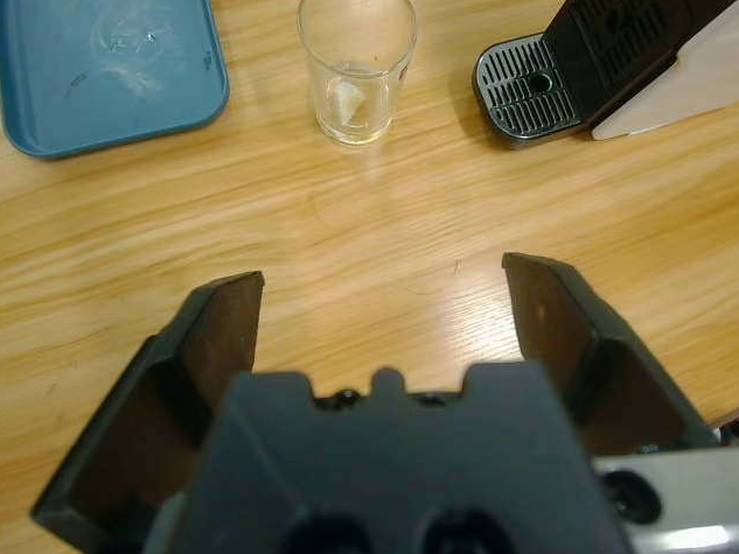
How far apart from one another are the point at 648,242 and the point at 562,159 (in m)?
0.107

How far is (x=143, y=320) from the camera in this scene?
0.859ft

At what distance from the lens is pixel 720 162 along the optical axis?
321 millimetres

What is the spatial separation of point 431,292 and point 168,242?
0.683ft

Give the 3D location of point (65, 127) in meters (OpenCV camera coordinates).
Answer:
(-0.234, -0.115, 0.275)

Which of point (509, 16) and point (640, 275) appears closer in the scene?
point (640, 275)

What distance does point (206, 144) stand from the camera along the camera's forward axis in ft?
0.933

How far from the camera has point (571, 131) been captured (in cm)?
29.3

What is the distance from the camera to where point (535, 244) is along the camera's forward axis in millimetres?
294

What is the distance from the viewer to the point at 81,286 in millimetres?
262

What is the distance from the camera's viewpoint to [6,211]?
26.5cm

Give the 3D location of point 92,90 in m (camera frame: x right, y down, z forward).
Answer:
(-0.217, -0.146, 0.281)

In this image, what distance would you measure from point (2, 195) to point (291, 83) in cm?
23.9

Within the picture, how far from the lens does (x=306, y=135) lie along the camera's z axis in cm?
29.2

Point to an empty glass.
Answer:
(356,69)

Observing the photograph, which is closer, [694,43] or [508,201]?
[694,43]

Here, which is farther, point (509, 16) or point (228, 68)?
point (509, 16)

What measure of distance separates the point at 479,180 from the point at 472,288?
0.093m
